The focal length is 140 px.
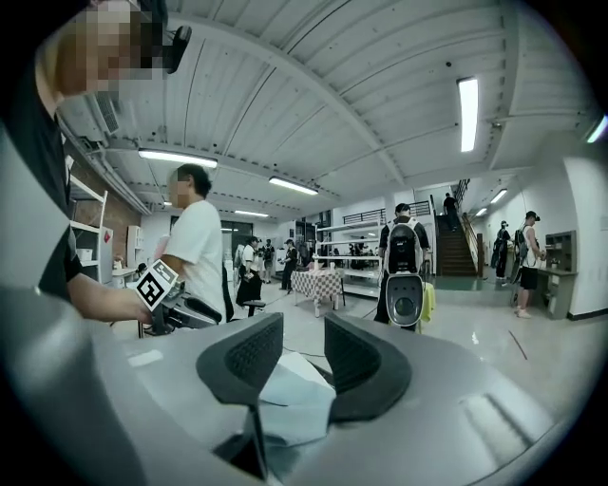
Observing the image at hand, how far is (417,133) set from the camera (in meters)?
1.482

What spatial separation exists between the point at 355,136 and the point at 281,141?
115.6cm

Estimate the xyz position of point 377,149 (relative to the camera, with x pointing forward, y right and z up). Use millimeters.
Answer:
(1829, 1145, 1451)

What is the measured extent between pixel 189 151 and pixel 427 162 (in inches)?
172.72

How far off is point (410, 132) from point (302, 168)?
2056 mm

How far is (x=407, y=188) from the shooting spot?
2851mm

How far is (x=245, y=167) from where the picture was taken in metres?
2.412

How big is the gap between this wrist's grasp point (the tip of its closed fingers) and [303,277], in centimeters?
267.8

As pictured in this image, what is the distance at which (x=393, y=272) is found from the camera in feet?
3.933

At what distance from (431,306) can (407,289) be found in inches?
27.79

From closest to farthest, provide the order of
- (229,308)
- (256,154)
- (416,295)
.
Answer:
(416,295) → (229,308) → (256,154)

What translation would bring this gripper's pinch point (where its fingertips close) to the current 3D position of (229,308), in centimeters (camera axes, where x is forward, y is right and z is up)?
(118.6, -74.3, -60.3)

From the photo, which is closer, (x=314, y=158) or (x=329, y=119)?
(x=329, y=119)

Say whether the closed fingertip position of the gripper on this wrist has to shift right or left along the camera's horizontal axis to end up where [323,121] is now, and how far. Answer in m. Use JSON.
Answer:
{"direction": "right", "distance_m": 0.282}

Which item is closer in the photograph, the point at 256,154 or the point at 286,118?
the point at 286,118

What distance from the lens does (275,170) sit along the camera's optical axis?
2.816m

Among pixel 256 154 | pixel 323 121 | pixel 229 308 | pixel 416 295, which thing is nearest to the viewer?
pixel 416 295

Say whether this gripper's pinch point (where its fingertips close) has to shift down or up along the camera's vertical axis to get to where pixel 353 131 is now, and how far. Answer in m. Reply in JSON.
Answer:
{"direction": "up", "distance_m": 1.702}

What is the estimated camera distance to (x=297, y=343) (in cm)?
165.6

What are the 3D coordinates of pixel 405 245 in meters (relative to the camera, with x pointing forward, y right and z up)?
(1.156, 0.936, -0.017)

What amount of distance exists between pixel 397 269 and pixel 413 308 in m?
0.393

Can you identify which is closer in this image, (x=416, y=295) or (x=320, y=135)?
(x=416, y=295)

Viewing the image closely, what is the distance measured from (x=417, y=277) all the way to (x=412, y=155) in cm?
239.3

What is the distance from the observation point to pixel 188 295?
284 millimetres

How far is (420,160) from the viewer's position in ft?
6.961

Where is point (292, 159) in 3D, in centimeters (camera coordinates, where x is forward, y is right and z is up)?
(247.5, -20.9, 158.0)
